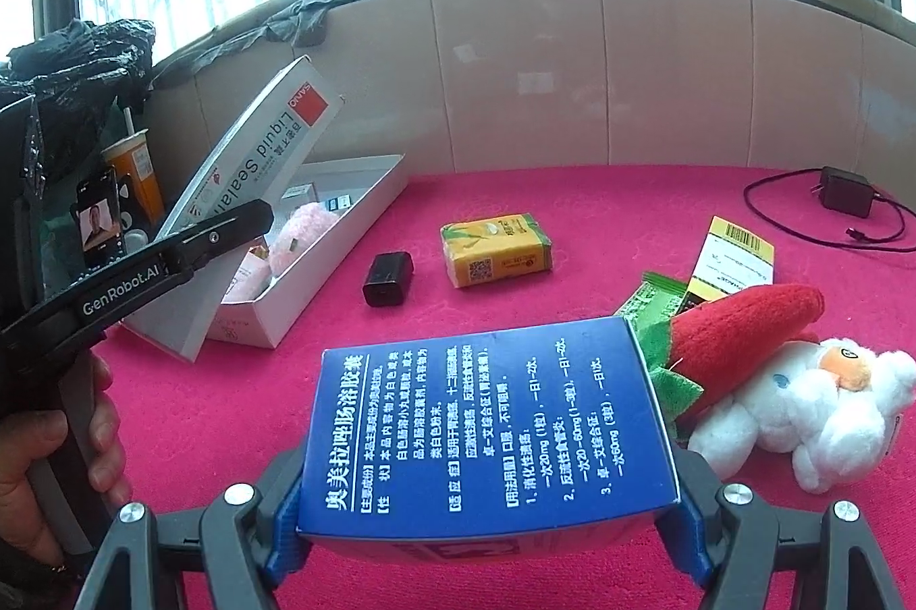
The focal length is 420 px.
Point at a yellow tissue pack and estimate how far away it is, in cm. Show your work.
Location: (497, 249)
Edge pixels: (445, 257), (548, 238)
Size in the image = √((548 − 445)² + (257 − 238)²) = 105 px
True size ≈ 7.6 cm
Depth = focal length × true size ÷ size in the image = 420 × 7.6 ÷ 105 = 30.4 cm
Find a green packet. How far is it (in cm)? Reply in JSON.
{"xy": [656, 299], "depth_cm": 24.9}
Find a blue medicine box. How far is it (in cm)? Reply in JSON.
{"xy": [494, 421], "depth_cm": 8.6}
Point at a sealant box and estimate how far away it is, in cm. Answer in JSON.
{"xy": [258, 151], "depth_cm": 18.0}
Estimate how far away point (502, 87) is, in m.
0.455
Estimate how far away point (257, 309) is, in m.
0.248
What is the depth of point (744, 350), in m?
0.150
